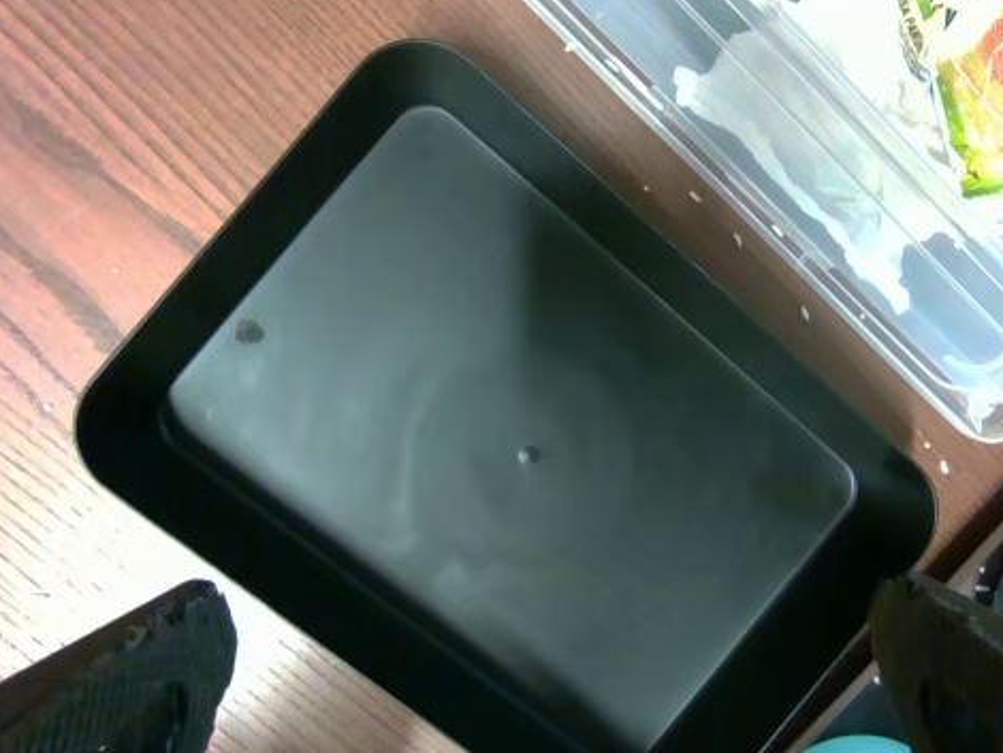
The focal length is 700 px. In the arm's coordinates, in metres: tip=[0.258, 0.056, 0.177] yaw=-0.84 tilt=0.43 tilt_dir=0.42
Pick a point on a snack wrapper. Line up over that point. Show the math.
Snack wrapper: at (999, 39)
Where the gripper would land: (480, 431)
Offset right in the image ≈ 0.175 m
Offset up in the image ≈ 0.143 m
Image right, in the arm's axes = (cos(yaw), sin(yaw)) = (cos(-0.84), sin(-0.84)) = (0.667, -0.745)
Image up, in the arm's axes = (-sin(yaw), cos(yaw)) = (0.745, 0.667)
Move = offset right · image right + offset up · image up = 0.175 · (0.667, -0.745) + 0.143 · (0.745, 0.667) = (0.223, -0.035) m
Target = tip + move = (0.258, 0.056) + (0.223, -0.035) = (0.481, 0.021) m
Length of the move = √(0.223² + (-0.035)²) = 0.226 m
Lined up before moving (within 0.02 m)? 0.226 ≥ 0.02, so no
